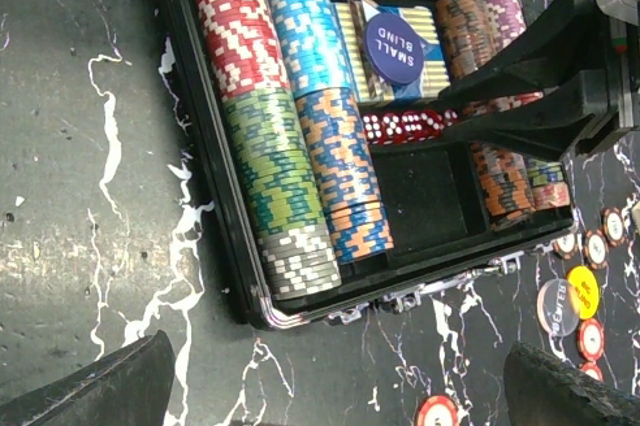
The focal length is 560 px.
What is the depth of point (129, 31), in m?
0.30
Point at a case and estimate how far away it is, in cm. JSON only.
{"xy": [450, 251], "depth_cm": 38.4}
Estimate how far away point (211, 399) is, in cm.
30.7
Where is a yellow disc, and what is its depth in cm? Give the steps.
Location: (584, 283)
Endpoints: (581, 267), (589, 317)
Size in pixels = √((589 − 581)² + (317 − 267)²) = 51 px
Real size ≈ 4.7 cm
Distance from the camera = focal length × real size ÷ size in pixels = 560 × 4.7 ÷ 51 = 51.6 cm
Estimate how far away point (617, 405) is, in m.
0.10
